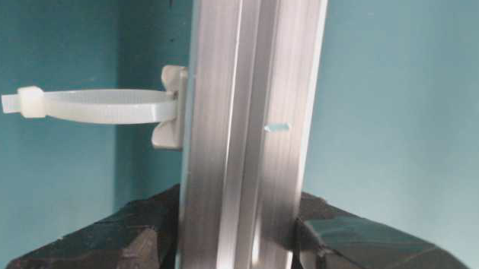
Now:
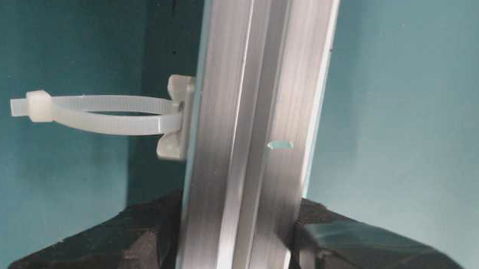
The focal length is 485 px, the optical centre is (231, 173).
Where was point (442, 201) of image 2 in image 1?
[419, 157]
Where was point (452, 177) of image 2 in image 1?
[426, 134]
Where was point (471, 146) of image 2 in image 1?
[441, 106]
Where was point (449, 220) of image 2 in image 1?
[425, 174]
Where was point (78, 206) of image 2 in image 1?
[97, 165]
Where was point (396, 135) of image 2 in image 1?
[375, 98]
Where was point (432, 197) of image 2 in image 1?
[410, 153]
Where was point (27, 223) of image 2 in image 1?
[53, 181]
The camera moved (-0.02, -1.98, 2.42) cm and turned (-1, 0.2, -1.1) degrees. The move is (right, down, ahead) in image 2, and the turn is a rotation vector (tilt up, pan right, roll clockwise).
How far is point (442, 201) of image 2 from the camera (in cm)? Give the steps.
In image 1: (419, 157)
Lens distortion: small
Corrected for the turn = (419, 157) rotated by (1, -0.2, 1.1) degrees = (418, 152)
Disparity in y = 152 - 201 = -49 px
Pixels from centre = 152 - 173 = -21 px
Depth = (focal length · move down - pixels from centre · move ahead) / disparity = (485 · (-1.98) - (-21) · 2.42) / (-49) = (-960.3 - (-50.82)) / (-49) = -909.48 / (-49) = 18.6 cm
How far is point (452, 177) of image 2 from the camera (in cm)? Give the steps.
In image 1: (426, 134)
Lens distortion: small
Corrected for the turn = (426, 134) rotated by (1, -0.2, 1.1) degrees = (425, 129)
Disparity in y = 129 - 177 = -48 px
Pixels from centre = 129 - 173 = -44 px
Depth = (focal length · move down - pixels from centre · move ahead) / disparity = (485 · (-1.98) - (-44) · 2.42) / (-48) = (-960.3 - (-106.48)) / (-48) = -853.82 / (-48) = 17.8 cm
